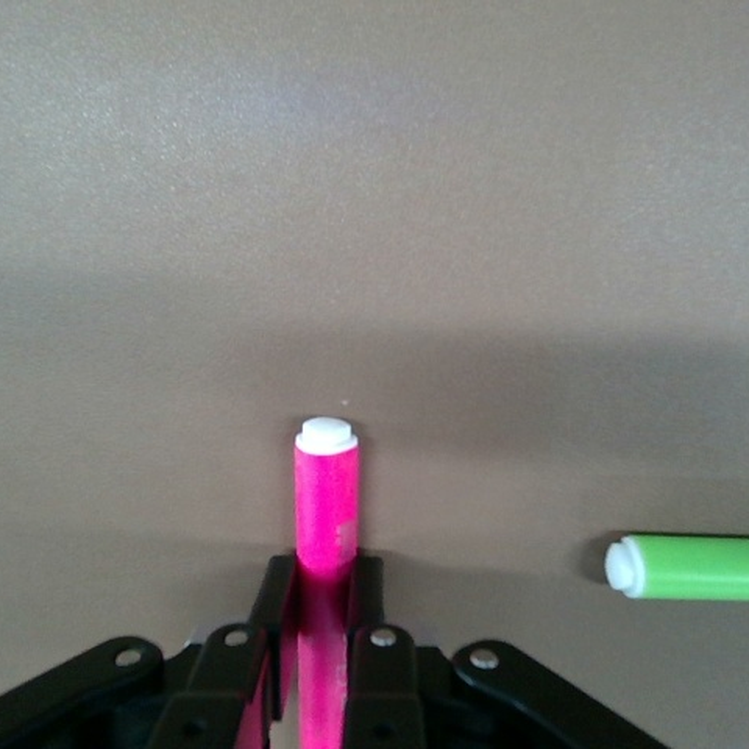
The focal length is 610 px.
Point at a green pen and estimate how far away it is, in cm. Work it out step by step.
Pixel: (740, 568)
Edges: (733, 602), (735, 538)
Size in pixels = sqrt((735 - 733)^2 + (602 - 538)^2) = 64 px
Actual size ≈ 1.5 cm
Distance from the camera = focal length * actual size / size in pixels = 610 * 1.5 / 64 = 14.3 cm
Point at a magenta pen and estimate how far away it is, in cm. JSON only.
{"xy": [326, 492], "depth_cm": 14.4}
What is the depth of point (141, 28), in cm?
13.7
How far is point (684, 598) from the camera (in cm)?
14.8
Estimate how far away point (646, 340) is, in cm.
14.6
